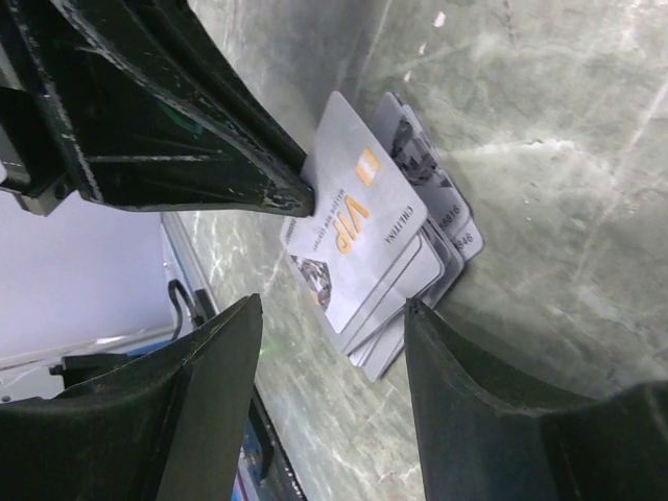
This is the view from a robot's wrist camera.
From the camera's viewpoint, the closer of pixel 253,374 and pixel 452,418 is pixel 452,418.
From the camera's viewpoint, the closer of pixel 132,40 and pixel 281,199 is pixel 132,40.
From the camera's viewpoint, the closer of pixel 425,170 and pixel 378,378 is pixel 425,170.
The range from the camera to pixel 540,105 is 0.10 metres.
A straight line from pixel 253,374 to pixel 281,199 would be 0.07 metres long.
